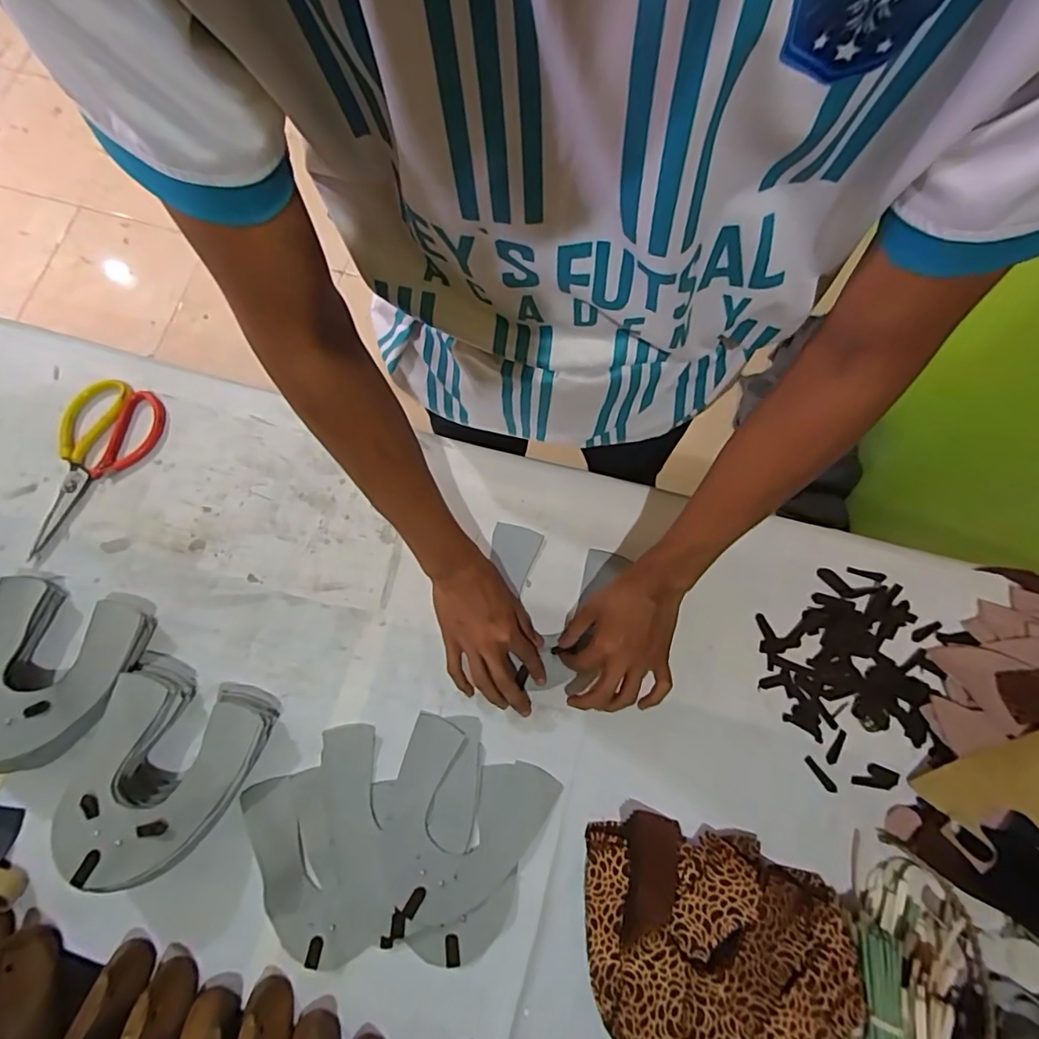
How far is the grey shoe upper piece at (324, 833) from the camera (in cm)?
51.8
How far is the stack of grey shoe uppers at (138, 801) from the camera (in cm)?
50.4
